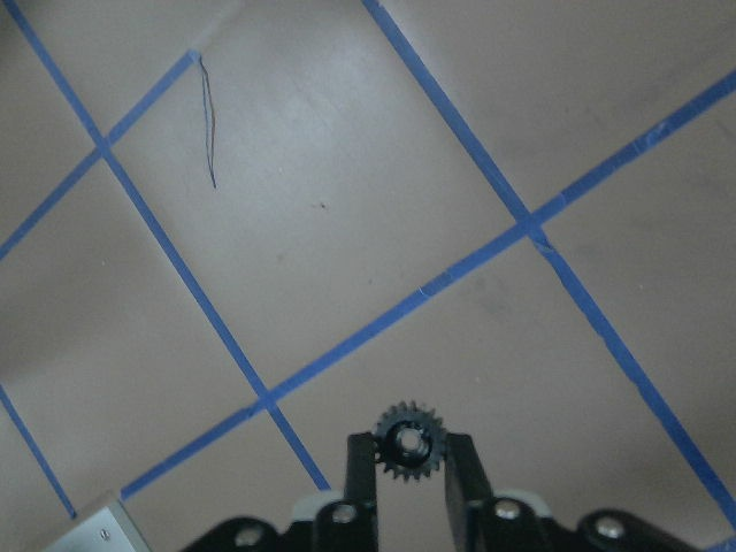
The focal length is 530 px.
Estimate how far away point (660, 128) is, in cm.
32.0
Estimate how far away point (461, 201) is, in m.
0.362
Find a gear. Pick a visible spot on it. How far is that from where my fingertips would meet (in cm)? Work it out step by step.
Where the fingertips would meet: pixel (409, 468), depth ≈ 16.0 cm
Gear: pixel (409, 436), depth ≈ 16.6 cm
Forward = object depth − fingertip depth = 16.6 − 16.0 = 0.6 cm
Right of the fingertips ≈ 0.1 cm
Down from the fingertips ≈ -0.8 cm
Distance = √(forward² + right² + down²) = √(0.6² + 0.1² + (-0.8)²) = 1.0 cm
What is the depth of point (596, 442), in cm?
35.5
